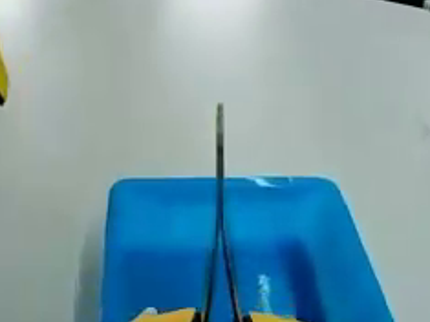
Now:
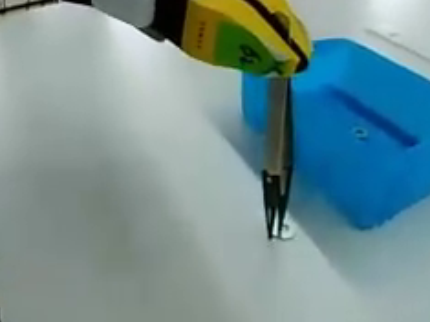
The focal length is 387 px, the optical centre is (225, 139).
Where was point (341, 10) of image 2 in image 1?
[404, 70]
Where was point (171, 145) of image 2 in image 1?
[20, 266]
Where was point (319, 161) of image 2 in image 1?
out of view
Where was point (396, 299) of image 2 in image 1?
out of view
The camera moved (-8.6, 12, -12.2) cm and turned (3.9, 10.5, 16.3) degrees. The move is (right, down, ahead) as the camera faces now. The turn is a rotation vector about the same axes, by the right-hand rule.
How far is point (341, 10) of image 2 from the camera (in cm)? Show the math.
In image 1: (404, 70)
Lens distortion: too large to triangulate
Depth by eye ~ 63.8 cm
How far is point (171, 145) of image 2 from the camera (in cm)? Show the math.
In image 1: (20, 266)
Lens distortion: too large to triangulate
Depth by eye ~ 29.0 cm
